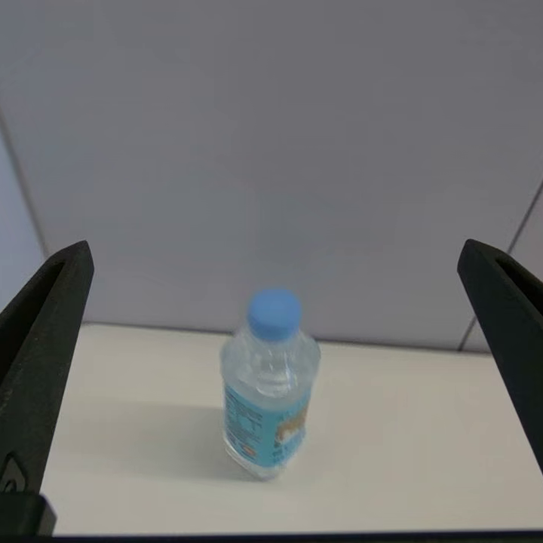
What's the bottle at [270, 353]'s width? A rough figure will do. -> 6 cm
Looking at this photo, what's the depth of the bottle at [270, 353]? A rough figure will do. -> 31 cm
